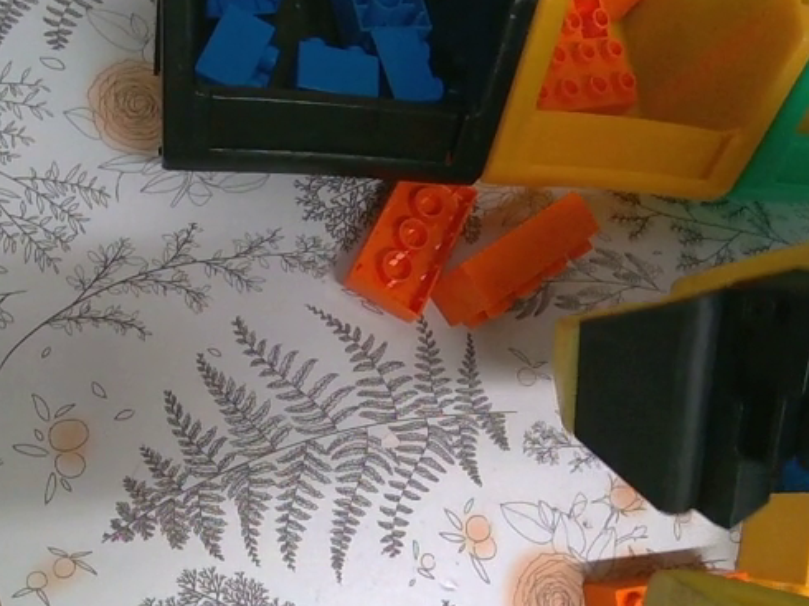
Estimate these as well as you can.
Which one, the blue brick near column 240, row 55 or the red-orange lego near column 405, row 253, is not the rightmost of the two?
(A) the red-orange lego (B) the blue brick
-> (B)
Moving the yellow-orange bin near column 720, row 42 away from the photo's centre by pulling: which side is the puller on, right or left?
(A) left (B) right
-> (B)
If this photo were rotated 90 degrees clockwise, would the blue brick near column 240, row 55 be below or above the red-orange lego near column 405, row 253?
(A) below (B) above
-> (B)
